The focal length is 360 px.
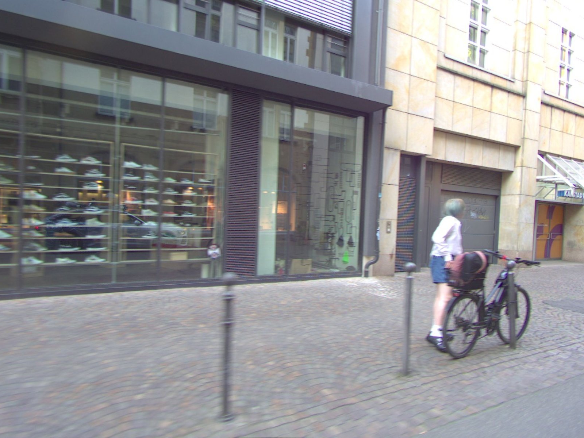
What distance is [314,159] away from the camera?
34.7ft

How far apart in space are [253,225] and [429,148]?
5502mm

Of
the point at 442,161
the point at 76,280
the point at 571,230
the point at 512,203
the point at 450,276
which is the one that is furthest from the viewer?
the point at 571,230

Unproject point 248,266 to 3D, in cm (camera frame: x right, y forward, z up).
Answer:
(-90, 725, -93)

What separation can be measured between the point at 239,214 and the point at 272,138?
6.20ft

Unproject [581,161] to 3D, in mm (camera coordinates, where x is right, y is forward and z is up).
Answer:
(11157, 14504, 2127)

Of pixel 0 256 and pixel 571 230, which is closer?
pixel 0 256

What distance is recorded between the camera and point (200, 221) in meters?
6.89

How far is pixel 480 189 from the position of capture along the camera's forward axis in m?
12.3

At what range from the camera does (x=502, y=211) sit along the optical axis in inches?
500

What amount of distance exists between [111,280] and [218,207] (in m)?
2.34

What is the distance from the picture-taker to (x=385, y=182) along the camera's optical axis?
9.13 metres

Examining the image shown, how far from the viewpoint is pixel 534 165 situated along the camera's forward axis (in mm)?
13216

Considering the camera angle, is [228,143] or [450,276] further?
[228,143]

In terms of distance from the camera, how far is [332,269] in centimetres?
853

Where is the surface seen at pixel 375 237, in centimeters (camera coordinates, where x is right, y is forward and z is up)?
(199, 870, -42)

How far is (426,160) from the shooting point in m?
11.0

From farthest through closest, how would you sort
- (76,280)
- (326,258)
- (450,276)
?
(326,258)
(76,280)
(450,276)

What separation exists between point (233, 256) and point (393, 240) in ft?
14.4

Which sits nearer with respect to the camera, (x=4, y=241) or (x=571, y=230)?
(x=4, y=241)

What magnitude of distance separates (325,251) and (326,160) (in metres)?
2.43

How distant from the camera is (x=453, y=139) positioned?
35.6ft

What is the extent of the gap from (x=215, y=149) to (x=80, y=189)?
272 centimetres
